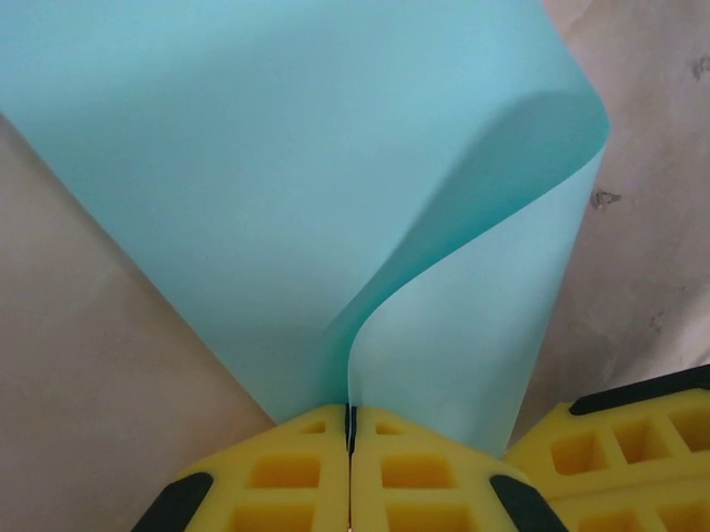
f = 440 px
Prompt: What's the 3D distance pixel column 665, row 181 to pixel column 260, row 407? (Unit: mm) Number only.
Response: 132

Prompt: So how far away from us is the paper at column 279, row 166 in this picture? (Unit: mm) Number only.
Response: 75

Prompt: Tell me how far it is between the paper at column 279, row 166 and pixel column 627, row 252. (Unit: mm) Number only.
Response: 109

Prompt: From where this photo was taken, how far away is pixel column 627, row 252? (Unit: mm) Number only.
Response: 128

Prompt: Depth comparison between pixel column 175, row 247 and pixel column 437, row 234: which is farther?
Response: pixel column 437, row 234

